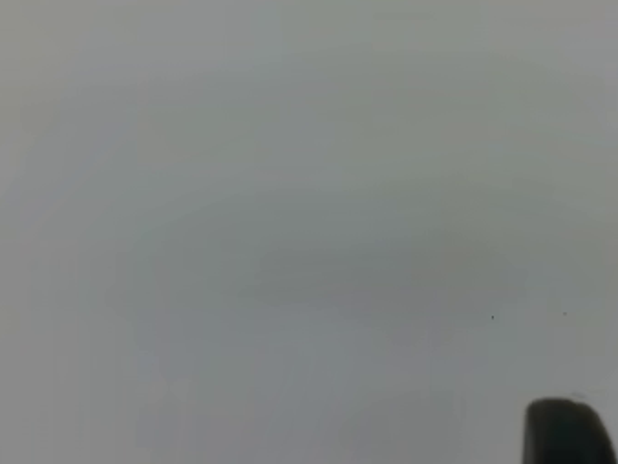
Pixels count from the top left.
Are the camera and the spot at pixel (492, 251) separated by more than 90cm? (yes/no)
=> No
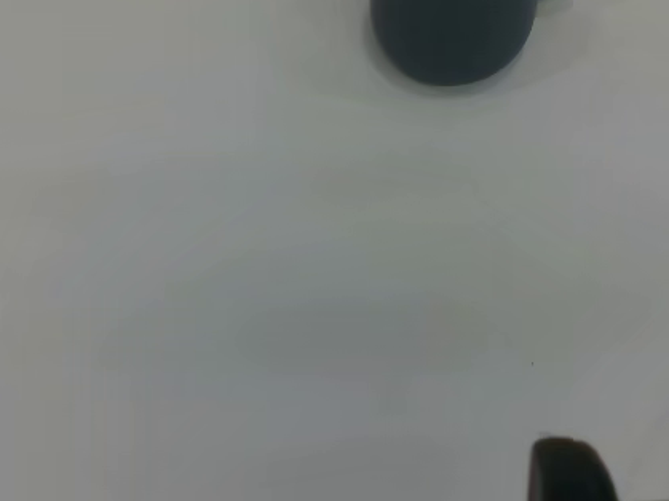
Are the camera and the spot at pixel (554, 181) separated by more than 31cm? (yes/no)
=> Yes
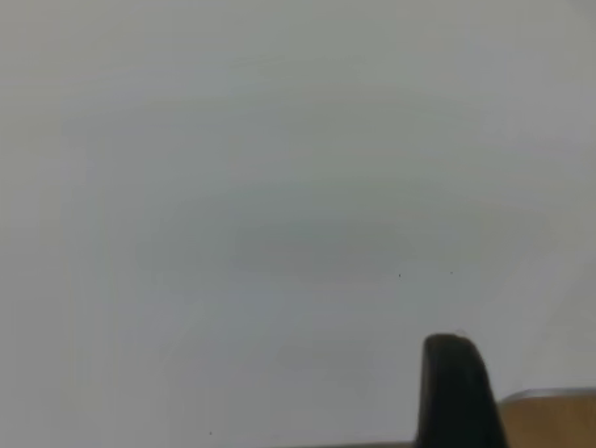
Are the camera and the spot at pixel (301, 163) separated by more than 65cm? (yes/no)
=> No
